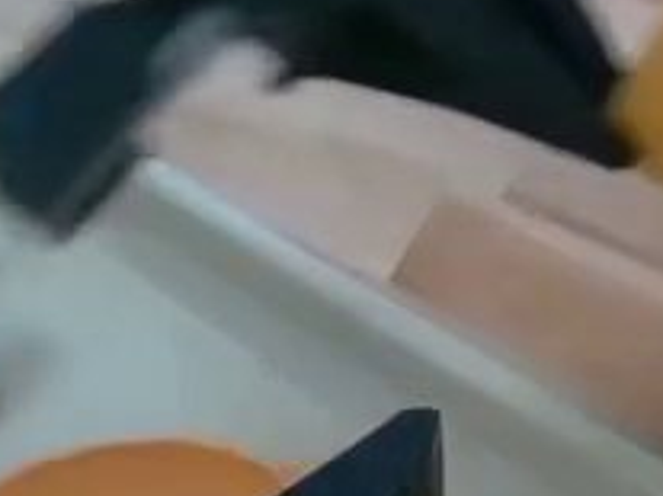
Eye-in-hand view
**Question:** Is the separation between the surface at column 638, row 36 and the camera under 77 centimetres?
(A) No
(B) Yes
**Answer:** (B) Yes

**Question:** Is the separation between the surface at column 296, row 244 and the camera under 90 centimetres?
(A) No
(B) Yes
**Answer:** (B) Yes

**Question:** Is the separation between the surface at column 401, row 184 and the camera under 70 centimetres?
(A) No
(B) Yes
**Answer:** (B) Yes

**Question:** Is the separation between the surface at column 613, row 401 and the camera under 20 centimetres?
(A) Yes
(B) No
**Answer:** (B) No

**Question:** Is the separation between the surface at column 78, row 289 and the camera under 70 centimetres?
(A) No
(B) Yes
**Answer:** (B) Yes

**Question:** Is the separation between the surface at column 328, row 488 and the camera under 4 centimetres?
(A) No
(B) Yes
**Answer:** (A) No

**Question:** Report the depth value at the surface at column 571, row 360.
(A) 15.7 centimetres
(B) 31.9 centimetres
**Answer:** (B) 31.9 centimetres

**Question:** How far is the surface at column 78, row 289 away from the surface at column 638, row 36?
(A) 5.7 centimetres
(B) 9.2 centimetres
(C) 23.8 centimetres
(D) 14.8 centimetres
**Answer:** (C) 23.8 centimetres

